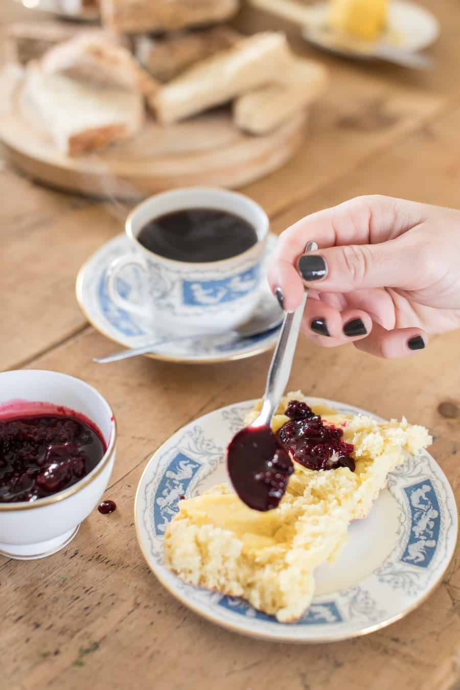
For my lab report, what is the width of the teacup at <191, 279> in cm? A rough figure will do. Leave out the unit.
Answer:
9
Of the metal spoon at <258, 437> and the teacup at <191, 279>, which sits deeper in the scene?
Answer:
teacup
Width of the blue and white plate at <145, 328> please. Report lengths in cm. A rough figure will do. Leave out the unit.
Answer:
12
